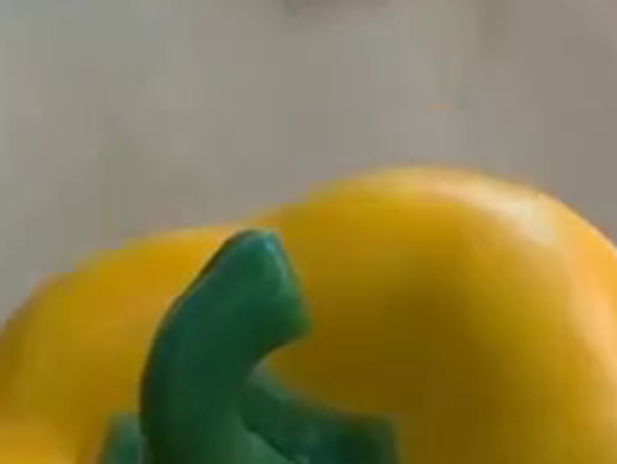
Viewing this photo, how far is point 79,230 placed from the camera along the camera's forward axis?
171 mm

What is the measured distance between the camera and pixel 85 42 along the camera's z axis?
19.3 cm

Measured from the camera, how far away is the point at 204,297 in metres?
0.074

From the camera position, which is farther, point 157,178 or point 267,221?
point 157,178

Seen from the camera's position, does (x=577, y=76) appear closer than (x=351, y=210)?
No

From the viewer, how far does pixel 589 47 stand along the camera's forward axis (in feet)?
0.648

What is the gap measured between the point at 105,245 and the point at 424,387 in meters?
0.107

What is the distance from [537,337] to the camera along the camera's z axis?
7.0 centimetres

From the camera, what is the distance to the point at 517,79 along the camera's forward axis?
0.631 feet

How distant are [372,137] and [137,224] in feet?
0.157

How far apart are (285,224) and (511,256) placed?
0.019 metres

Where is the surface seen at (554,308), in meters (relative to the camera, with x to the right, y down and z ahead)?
(0.018, 0.006, 0.071)

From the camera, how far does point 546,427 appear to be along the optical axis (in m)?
0.068

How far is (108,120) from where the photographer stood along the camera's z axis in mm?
184

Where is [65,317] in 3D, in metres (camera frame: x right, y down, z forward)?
(-0.022, 0.008, 0.082)

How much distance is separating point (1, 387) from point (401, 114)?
0.122m

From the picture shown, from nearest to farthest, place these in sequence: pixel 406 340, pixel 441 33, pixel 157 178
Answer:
1. pixel 406 340
2. pixel 157 178
3. pixel 441 33

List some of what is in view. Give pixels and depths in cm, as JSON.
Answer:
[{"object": "green stem", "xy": [224, 413], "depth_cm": 7.2}]
